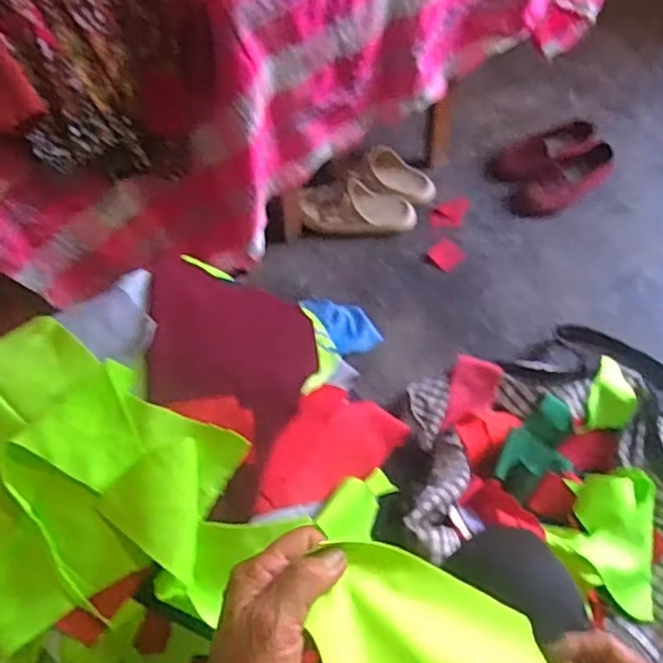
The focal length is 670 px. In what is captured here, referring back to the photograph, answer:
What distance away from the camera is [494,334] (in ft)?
3.716

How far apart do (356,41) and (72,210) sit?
1.394 feet

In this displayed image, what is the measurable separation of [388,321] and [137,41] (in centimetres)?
59.8

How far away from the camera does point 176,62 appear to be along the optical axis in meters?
0.781

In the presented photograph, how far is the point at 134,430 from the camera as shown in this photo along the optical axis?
1.513 feet

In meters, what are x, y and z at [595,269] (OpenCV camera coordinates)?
(0.495, -0.116, 1.255)

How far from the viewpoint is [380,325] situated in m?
1.150

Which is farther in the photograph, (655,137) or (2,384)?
(655,137)

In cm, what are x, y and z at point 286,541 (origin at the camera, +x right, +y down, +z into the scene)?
(-2.4, 11.4, 36.2)

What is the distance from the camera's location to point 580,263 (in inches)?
49.73

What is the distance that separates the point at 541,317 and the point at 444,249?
8.58 inches

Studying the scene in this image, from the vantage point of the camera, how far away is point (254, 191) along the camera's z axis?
0.895m

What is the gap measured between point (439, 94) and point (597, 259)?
49.7cm

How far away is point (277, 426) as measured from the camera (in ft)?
1.563

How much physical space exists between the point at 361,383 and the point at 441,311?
0.692 feet

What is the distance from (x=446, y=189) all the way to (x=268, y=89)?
57.2 cm

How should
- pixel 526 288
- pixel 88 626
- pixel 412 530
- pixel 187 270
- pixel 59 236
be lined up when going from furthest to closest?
pixel 526 288
pixel 59 236
pixel 412 530
pixel 187 270
pixel 88 626

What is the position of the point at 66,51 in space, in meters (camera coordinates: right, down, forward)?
(-0.284, -0.300, 0.718)

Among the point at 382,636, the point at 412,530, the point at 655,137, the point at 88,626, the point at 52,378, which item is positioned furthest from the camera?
the point at 655,137

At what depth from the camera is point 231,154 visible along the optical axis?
33.89 inches

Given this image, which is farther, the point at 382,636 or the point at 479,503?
the point at 479,503

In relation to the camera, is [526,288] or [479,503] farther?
[526,288]

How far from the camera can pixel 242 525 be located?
17.96 inches
